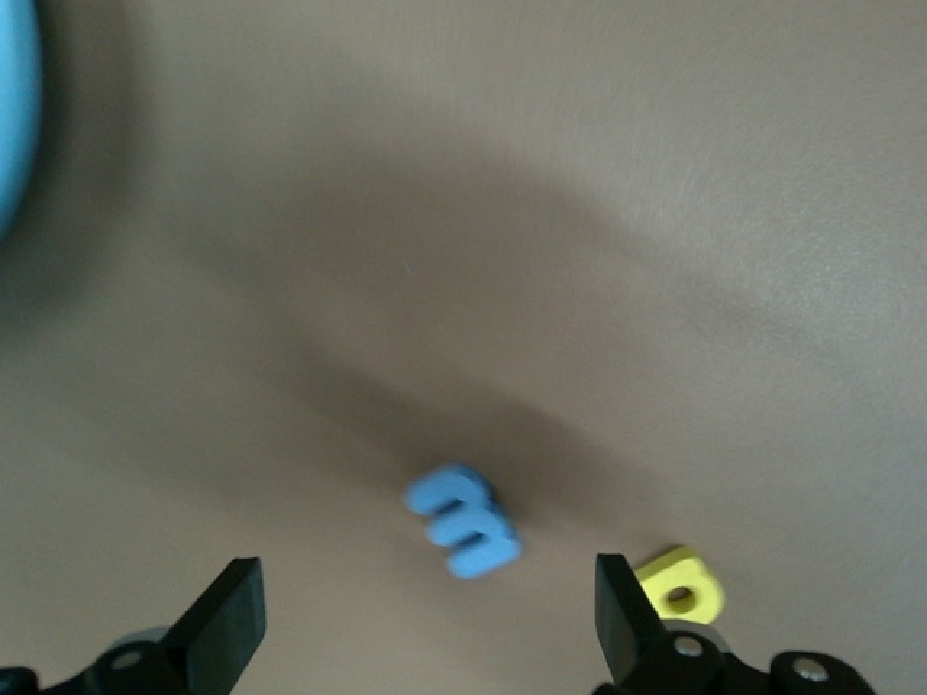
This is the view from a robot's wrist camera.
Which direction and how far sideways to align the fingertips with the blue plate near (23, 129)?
11.4 cm left or so.

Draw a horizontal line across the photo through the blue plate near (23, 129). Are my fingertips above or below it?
In the photo, the fingertips are below the blue plate near (23, 129).

